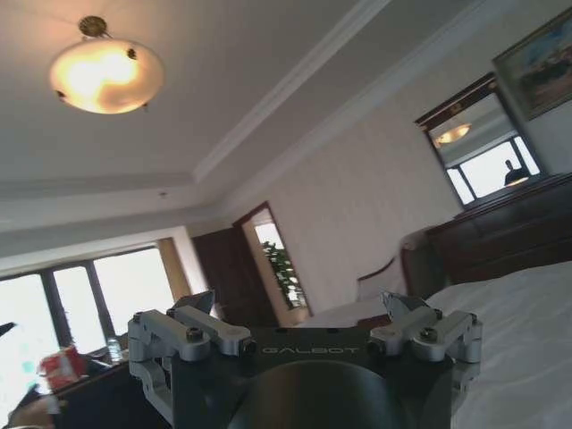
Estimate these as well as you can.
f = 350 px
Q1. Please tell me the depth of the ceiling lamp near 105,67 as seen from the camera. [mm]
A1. Somewhere near 1721 millimeters.

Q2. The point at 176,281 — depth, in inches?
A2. 203.2 inches.

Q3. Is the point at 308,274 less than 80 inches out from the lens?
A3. no

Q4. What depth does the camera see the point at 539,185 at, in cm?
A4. Somewhere near 245.2 centimeters.

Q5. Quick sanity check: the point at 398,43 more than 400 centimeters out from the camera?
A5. no

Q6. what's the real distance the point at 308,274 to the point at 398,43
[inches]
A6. About 113.1 inches.

